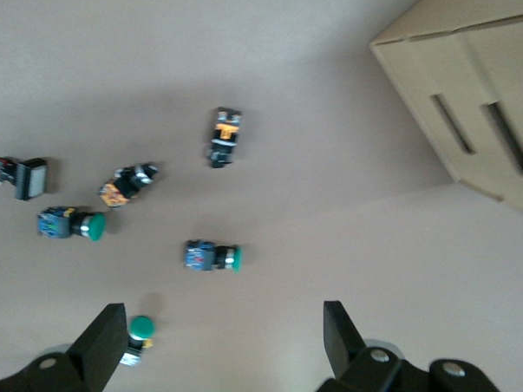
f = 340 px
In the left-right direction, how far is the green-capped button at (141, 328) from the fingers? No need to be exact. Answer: Left: 15 centimeters.
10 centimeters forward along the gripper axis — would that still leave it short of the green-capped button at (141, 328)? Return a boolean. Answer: True
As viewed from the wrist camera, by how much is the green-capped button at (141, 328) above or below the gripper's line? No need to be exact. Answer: Down: 20 centimeters.
